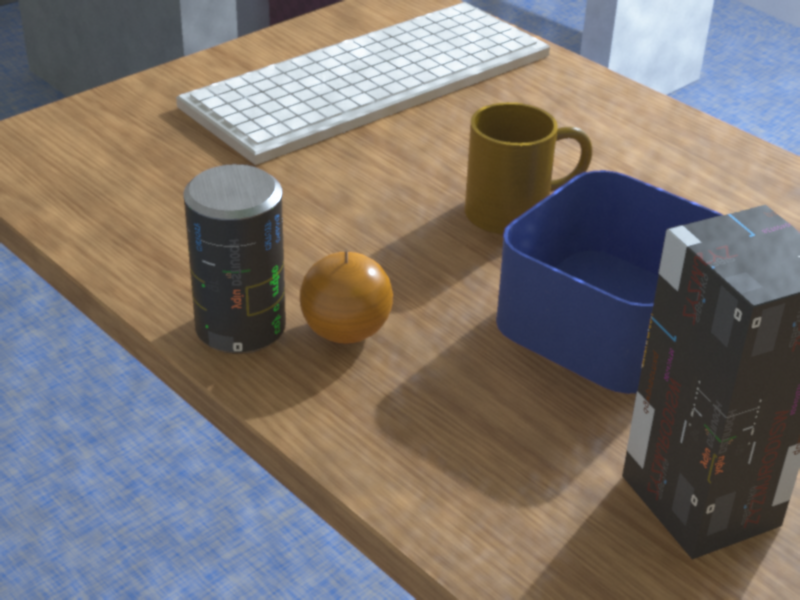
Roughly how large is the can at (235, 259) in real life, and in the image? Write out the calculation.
True size ≈ 13.3 cm
Opposite edges: (232, 165), (238, 353)
Size in the image = √((238 − 232)² + (353 − 165)²) = 188 px
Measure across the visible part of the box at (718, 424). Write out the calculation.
True size ≈ 21.4 cm
Opposite edges: (694, 558), (758, 206)
Size in the image = √((758 − 694)² + (558 − 206)²) = 358 px
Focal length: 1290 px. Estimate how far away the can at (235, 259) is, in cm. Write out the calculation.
Distance = focal length × true size ÷ size in the image = 1290 × 13.3 ÷ 188 = 91.3 cm
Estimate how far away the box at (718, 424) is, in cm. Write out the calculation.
Distance = focal length × true size ÷ size in the image = 1290 × 21.4 ÷ 358 = 77.1 cm
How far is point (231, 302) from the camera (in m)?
0.89
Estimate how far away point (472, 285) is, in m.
0.99
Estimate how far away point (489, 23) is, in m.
1.33
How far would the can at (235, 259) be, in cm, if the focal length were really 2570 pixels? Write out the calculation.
Distance = focal length × true size ÷ size in the image = 2570 × 13.3 ÷ 188 = 181.8 cm
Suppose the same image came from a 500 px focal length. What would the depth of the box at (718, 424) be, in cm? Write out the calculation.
Distance = focal length × true size ÷ size in the image = 500 × 21.4 ÷ 358 = 29.9 cm
